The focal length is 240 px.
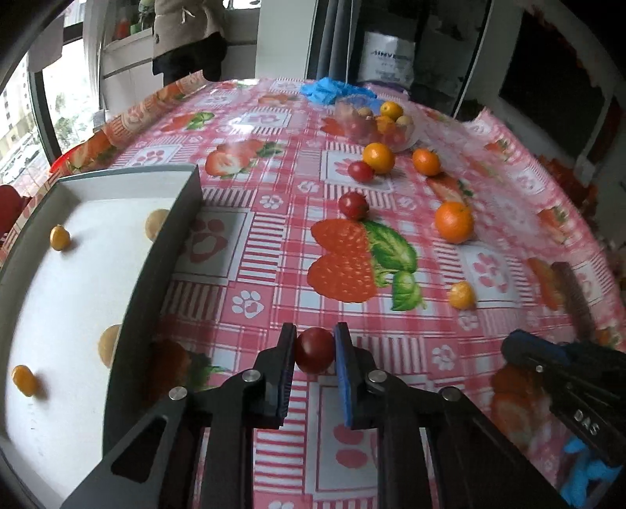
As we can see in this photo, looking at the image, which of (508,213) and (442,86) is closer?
(508,213)

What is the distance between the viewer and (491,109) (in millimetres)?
1345

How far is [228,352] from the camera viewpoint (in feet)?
0.409

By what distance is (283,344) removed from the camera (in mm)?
99

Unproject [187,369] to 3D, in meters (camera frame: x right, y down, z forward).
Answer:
(-0.072, 0.057, 0.115)

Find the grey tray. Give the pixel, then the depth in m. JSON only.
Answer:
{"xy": [156, 250], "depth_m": 0.121}

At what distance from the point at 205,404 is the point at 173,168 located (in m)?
0.182

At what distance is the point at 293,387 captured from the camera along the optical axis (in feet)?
0.390

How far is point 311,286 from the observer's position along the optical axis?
0.156m

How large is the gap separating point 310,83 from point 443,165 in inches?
15.50

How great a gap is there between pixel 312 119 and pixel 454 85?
171.6 centimetres

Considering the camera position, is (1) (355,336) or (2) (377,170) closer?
(1) (355,336)

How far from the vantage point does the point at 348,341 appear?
0.338 ft

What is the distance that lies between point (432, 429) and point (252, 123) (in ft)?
1.241

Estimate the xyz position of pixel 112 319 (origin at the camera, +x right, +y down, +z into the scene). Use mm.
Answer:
(-136, 34, 116)

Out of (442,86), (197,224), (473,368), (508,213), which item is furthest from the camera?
(442,86)

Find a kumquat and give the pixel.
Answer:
(59,238)

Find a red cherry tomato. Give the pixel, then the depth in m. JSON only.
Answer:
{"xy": [313, 349], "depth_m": 0.104}

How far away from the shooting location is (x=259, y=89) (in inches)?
16.60

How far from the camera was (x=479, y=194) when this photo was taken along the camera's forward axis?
0.271 metres
